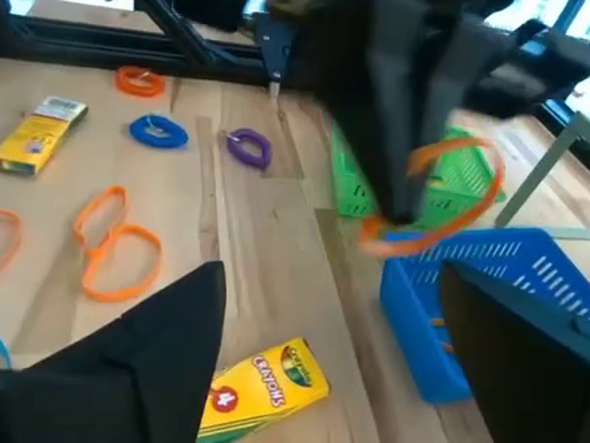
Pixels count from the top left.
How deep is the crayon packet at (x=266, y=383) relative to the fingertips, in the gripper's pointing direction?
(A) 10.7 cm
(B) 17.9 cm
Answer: (A)
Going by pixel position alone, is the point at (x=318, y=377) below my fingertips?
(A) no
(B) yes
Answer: (B)
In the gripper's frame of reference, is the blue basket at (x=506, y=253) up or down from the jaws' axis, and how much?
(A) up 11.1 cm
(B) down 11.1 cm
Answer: (B)
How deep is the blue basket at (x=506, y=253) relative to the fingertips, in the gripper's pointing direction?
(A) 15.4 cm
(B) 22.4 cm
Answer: (B)
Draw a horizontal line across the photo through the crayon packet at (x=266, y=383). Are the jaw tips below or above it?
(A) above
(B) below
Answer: (A)
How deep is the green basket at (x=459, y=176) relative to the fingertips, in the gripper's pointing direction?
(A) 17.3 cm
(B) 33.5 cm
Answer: (B)
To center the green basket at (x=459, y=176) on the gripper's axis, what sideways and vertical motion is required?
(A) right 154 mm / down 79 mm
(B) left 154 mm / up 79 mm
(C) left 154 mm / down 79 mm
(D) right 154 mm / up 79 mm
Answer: (A)
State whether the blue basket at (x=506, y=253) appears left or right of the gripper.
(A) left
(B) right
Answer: (B)
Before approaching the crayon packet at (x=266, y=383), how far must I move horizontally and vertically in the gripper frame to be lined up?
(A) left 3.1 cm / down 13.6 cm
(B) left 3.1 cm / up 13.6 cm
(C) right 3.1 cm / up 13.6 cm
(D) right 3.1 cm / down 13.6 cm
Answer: (A)
